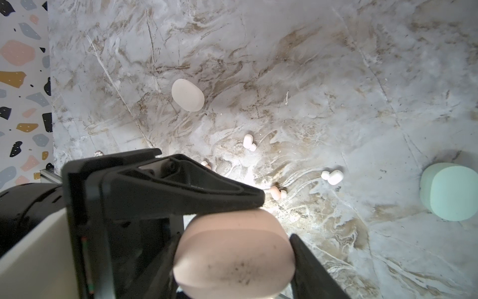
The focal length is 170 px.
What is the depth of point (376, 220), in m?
0.232
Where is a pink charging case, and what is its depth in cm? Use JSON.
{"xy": [233, 261], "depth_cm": 7.6}
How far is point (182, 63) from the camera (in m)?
0.306
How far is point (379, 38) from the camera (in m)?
0.206
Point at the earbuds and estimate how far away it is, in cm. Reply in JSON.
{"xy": [332, 176], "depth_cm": 23.3}
